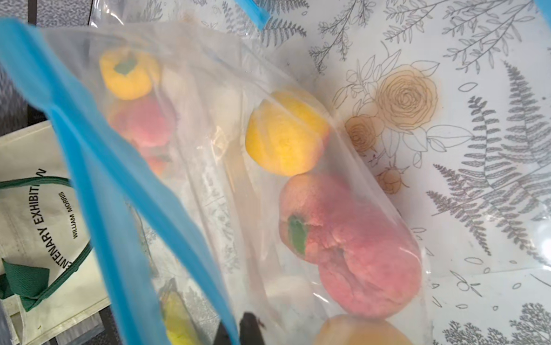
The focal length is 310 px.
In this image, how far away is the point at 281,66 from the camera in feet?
0.94

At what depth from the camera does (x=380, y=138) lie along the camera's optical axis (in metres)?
0.25

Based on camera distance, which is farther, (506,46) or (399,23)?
(399,23)

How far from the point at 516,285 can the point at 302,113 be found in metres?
0.17

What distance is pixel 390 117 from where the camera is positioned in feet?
0.78

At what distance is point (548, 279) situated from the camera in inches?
8.24

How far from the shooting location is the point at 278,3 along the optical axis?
27.0cm

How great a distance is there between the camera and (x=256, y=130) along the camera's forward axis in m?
0.23

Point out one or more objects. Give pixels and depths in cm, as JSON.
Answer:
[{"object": "bag among yellow fruit", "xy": [287, 132], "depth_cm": 22.3}]

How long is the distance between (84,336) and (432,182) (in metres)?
0.68

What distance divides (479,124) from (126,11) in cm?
45.8

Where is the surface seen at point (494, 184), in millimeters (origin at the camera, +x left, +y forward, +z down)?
(-131, 211, 6)

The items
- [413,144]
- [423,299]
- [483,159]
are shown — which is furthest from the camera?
[423,299]

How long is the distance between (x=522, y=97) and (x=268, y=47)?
0.19 m

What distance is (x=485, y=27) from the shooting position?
0.19 metres

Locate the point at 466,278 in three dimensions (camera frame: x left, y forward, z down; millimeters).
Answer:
(-128, 238, 67)

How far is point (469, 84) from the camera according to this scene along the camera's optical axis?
0.20m

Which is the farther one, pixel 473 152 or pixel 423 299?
pixel 423 299
